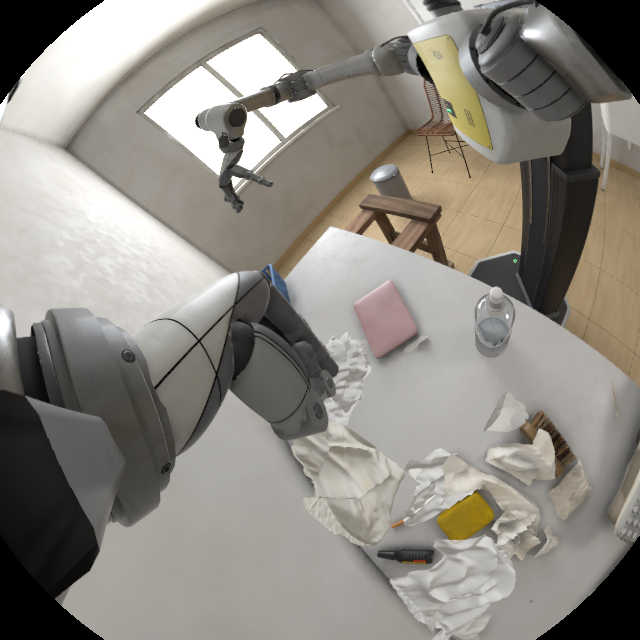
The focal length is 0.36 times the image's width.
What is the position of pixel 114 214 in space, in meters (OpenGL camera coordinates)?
(-1.078, 0.553, -0.788)

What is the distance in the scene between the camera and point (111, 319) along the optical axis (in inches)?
13.79

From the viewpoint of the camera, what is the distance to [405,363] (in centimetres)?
41.9

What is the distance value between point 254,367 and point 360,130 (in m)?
2.997

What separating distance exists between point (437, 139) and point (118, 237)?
3170 millimetres

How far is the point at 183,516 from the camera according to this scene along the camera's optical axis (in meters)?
0.173

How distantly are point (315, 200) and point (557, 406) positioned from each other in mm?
2528

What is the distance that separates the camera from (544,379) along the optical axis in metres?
0.244

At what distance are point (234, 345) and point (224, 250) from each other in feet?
7.377

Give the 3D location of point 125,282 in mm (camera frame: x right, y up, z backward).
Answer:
(-558, 108, -497)

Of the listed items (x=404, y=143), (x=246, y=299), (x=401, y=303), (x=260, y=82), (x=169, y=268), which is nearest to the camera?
(x=246, y=299)

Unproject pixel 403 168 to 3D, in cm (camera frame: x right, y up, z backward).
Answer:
(90.2, 163.6, -202.8)

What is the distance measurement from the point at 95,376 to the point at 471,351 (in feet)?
1.477

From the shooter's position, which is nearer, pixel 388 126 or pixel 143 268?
pixel 143 268

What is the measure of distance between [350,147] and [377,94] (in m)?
0.946

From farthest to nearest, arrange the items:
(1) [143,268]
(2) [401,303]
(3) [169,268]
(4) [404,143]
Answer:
(4) [404,143], (3) [169,268], (1) [143,268], (2) [401,303]

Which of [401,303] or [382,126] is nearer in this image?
[401,303]

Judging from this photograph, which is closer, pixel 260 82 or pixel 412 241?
pixel 412 241

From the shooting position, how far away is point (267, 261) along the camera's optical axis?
2333 mm

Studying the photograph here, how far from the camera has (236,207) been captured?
1.861 ft

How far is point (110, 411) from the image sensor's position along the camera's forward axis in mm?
29

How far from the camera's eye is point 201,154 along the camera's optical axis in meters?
1.514

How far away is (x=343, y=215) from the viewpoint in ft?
7.263
